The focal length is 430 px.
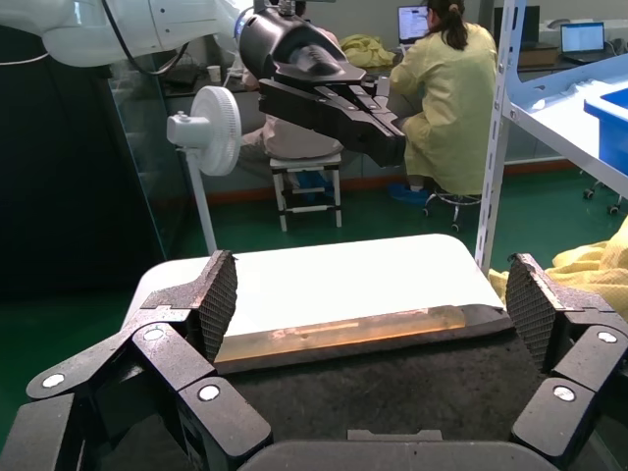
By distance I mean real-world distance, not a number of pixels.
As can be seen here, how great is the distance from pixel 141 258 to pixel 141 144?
0.521 m

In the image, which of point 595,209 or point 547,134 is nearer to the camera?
point 547,134

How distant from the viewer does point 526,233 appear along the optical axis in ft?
7.537

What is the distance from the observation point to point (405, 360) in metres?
0.532

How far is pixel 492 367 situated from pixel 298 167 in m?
1.863

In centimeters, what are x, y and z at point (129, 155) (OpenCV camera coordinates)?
(-73.3, -31.9, 176.9)

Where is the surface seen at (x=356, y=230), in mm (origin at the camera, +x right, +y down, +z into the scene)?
(252, -31, 2476)

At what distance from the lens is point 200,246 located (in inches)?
99.74

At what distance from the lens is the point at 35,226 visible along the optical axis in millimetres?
1867

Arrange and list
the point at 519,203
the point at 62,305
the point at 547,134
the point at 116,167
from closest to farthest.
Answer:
the point at 547,134
the point at 116,167
the point at 62,305
the point at 519,203

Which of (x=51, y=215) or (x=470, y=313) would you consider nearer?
(x=470, y=313)

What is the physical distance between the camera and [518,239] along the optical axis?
225.4cm

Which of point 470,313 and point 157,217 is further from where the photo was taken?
point 157,217

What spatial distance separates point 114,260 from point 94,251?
0.286 ft

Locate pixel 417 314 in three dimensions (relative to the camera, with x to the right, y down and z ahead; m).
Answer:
(0.147, 0.112, 0.593)

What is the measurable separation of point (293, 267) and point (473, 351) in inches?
13.24

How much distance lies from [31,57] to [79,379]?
5.959 ft

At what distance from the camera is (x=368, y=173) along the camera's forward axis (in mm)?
2808

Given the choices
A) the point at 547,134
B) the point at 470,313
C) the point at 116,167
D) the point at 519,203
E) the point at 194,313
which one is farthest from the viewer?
the point at 519,203

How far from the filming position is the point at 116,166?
1757 millimetres

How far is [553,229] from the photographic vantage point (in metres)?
2.317

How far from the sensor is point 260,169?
252.8 cm

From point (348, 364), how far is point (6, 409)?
166.3cm
